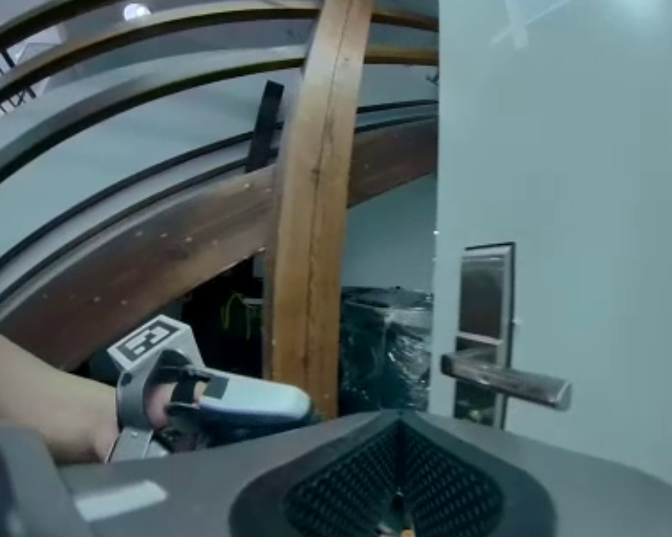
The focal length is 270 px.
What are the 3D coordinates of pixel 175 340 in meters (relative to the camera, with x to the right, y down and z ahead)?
(-0.135, 0.057, 0.215)

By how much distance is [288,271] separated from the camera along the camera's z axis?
560 mm

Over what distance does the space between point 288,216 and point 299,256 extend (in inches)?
3.41

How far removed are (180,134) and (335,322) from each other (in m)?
2.12

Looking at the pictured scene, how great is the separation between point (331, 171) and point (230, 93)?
82.45 inches

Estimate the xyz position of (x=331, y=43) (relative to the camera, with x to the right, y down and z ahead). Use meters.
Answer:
(-0.045, -0.592, 0.616)

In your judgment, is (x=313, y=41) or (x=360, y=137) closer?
(x=313, y=41)

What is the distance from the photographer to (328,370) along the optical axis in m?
0.57

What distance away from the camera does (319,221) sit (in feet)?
1.93

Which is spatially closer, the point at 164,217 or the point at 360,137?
the point at 164,217

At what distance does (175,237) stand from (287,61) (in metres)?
0.50

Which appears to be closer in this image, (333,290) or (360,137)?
(333,290)

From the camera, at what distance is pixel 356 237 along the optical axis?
149.0 centimetres

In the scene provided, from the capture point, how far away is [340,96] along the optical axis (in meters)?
0.62

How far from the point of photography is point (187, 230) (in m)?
0.66

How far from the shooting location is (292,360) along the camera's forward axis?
21.66 inches

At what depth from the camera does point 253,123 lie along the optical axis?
212.6cm

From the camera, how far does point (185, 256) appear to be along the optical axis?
0.65m

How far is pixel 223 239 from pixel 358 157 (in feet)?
1.47

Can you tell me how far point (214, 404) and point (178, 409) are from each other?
0.112ft

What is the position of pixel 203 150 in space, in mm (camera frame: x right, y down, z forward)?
(-1022, -873, 1961)
